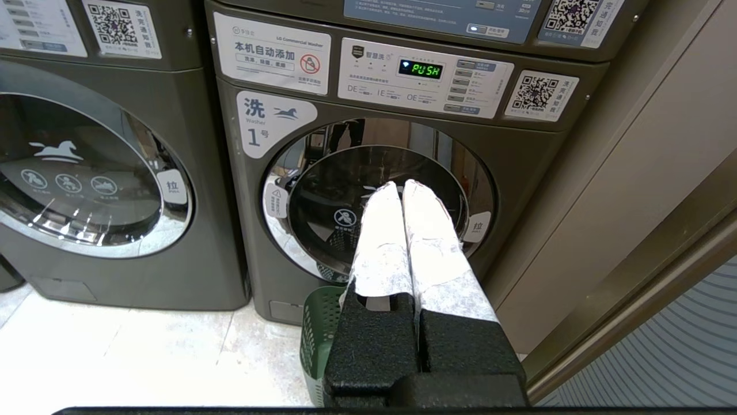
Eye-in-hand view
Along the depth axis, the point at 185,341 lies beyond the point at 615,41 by 59 cm.
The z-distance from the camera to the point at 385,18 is 55 cm.
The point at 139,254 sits 101 cm from the camera.
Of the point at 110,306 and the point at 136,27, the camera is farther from the point at 110,306.
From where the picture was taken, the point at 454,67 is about 61 cm away.
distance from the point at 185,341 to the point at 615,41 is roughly 133 cm
